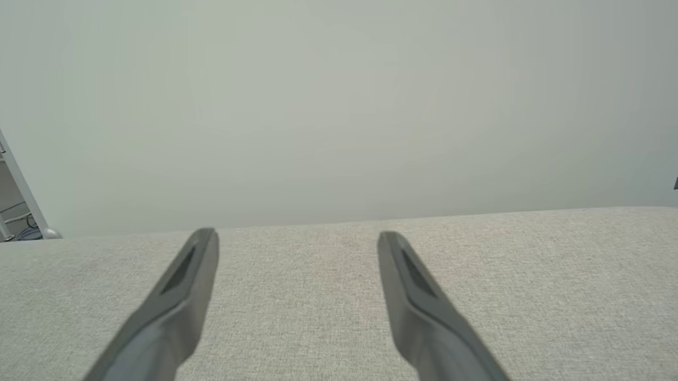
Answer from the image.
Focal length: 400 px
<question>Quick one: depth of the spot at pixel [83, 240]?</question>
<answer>About 19.5 inches.</answer>
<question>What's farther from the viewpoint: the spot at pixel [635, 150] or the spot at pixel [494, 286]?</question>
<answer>The spot at pixel [635, 150].</answer>
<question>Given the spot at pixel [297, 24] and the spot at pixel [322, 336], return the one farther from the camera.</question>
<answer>The spot at pixel [297, 24].</answer>
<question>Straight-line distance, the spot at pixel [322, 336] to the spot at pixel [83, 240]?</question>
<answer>About 15.4 inches.</answer>
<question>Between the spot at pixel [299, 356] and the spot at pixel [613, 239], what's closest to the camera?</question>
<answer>The spot at pixel [299, 356].</answer>
